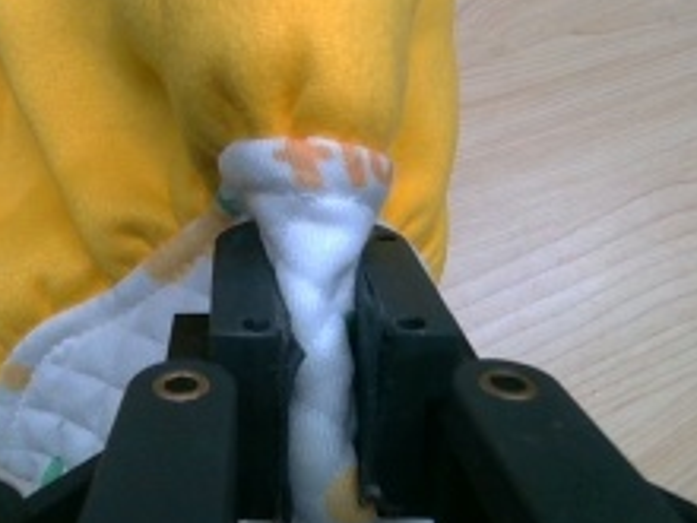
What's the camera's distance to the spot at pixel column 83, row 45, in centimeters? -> ~11.2 centimeters
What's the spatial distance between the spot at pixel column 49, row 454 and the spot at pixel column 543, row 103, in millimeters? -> ~312 millimeters
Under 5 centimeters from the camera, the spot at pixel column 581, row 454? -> no
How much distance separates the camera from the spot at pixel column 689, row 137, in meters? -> ~0.374 meters
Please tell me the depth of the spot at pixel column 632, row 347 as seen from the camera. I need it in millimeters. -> ~324 millimeters
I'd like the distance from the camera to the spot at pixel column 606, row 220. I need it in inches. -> ~13.7 inches
